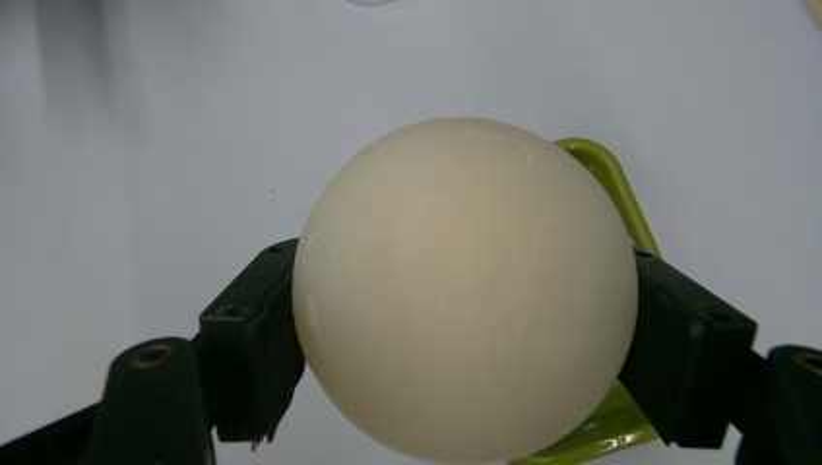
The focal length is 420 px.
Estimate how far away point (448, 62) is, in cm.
25.1
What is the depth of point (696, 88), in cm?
24.1
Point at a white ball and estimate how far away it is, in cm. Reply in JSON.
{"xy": [466, 268], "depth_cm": 6.8}
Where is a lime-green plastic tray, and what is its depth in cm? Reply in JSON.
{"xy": [615, 431], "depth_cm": 16.4}
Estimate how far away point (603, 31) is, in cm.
25.3
